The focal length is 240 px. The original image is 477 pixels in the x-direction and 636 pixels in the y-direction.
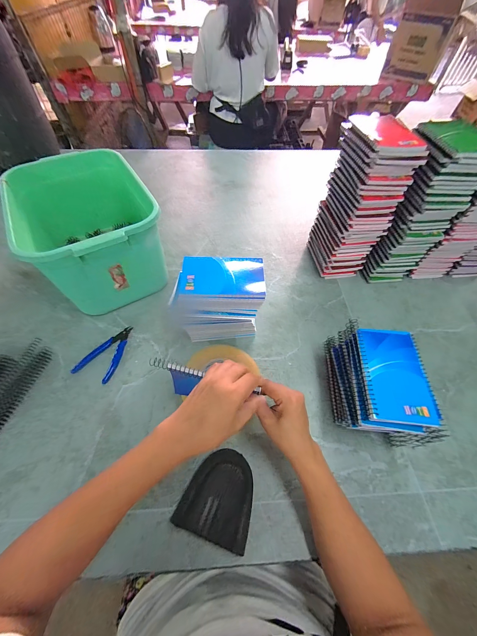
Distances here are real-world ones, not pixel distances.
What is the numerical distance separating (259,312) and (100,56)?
242.0 centimetres

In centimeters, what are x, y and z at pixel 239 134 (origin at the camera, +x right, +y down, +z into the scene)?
(0.9, -115.9, 153.5)

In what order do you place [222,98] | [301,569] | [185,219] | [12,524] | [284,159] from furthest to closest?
[222,98] → [284,159] → [185,219] → [301,569] → [12,524]

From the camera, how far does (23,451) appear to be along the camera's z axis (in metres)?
0.387

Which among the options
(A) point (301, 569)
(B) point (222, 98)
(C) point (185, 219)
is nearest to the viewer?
(A) point (301, 569)

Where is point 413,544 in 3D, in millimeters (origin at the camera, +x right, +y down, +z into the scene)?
(240, 311, 333)

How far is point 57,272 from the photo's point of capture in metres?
0.399

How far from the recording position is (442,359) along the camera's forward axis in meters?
0.484

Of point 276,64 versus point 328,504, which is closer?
point 328,504

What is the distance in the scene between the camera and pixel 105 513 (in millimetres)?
240

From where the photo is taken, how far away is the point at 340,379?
0.405 metres

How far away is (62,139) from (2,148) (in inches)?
59.62

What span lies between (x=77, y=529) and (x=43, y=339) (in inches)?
15.48

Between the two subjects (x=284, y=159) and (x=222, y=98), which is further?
(x=222, y=98)

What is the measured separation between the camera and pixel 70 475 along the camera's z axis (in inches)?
14.41

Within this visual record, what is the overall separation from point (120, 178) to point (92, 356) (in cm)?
42.0

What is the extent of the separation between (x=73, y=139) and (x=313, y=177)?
84.57 inches

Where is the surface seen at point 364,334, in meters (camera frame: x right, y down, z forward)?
(0.193, 0.025, 0.371)

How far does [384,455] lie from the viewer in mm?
391

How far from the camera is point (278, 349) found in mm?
493

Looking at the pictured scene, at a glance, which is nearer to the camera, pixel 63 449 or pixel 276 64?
pixel 63 449

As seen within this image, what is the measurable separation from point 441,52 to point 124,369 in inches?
103.38

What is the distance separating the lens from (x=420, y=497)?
360mm
